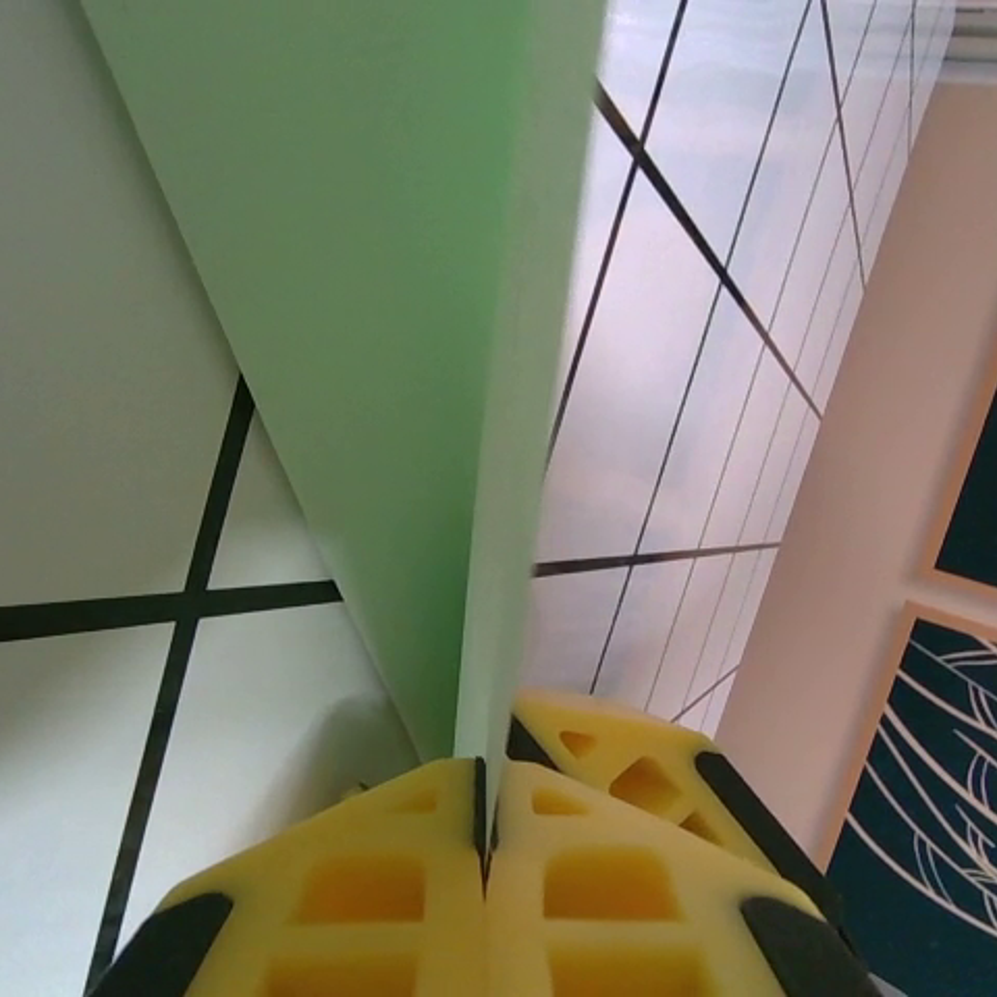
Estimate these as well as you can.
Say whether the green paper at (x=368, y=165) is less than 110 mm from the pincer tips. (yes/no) yes
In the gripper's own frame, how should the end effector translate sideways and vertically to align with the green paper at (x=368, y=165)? 14 mm left, then 65 mm up
